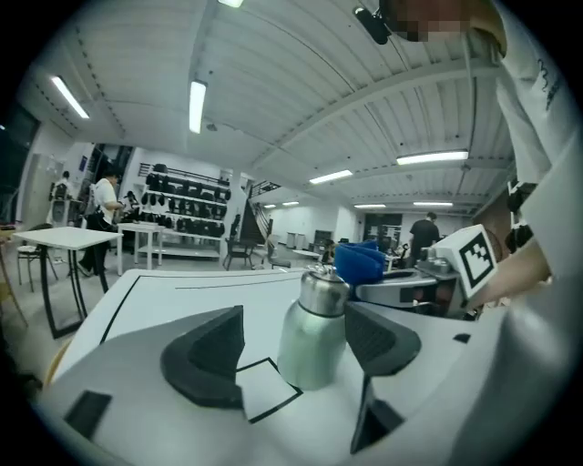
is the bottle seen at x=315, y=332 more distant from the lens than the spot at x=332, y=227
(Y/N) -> N
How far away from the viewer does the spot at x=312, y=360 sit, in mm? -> 103 mm
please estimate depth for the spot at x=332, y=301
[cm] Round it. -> 11 cm
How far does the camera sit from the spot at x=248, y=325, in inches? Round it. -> 8 in
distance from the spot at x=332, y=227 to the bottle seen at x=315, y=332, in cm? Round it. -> 491 cm
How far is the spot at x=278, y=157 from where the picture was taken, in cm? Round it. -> 316 cm
